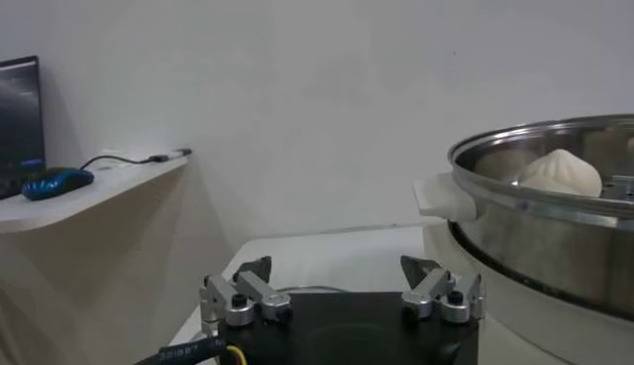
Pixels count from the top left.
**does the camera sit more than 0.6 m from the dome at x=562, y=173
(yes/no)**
No.

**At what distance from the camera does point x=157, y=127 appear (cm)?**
70.9 cm.

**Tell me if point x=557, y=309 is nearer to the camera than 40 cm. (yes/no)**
Yes.

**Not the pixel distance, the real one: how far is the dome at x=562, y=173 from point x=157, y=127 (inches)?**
28.5 in or so.

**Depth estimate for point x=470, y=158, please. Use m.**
Depth: 0.362 m.

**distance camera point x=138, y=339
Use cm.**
It's about 90.5 cm away.

